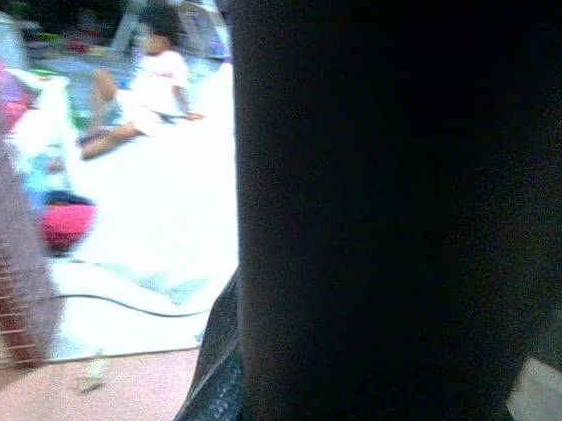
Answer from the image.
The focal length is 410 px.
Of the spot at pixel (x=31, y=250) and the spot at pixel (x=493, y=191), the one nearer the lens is the spot at pixel (x=493, y=191).
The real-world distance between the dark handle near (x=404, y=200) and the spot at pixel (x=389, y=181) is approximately 0.004 m.
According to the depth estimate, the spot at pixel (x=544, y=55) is 0.058 m from the camera.
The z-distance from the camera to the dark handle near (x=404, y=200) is 0.066 m.
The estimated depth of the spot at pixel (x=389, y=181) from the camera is 0.066 m.
